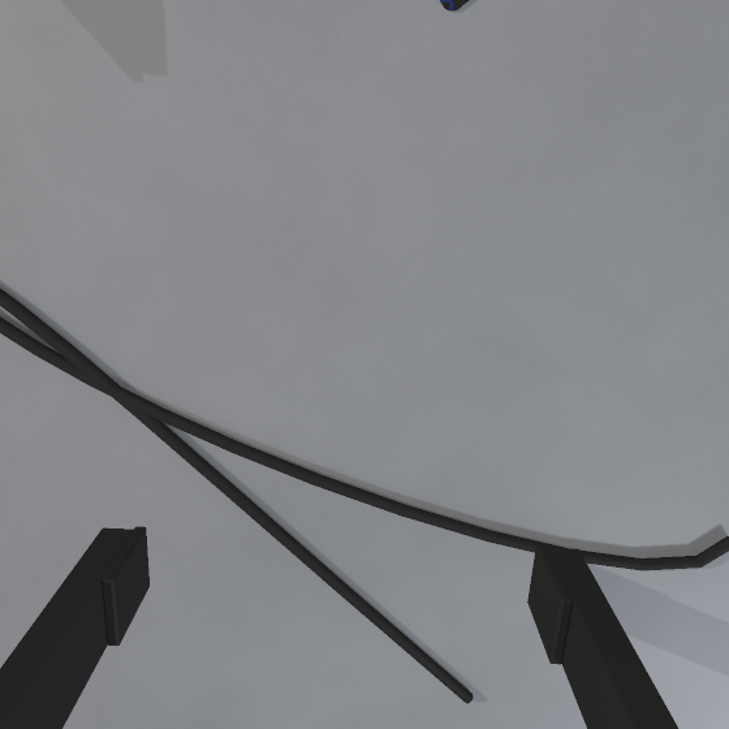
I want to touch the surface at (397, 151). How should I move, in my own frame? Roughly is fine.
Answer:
right: 1 centimeter, then up: 9 centimeters, then forward: 7 centimeters
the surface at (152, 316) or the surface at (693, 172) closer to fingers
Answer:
the surface at (152, 316)
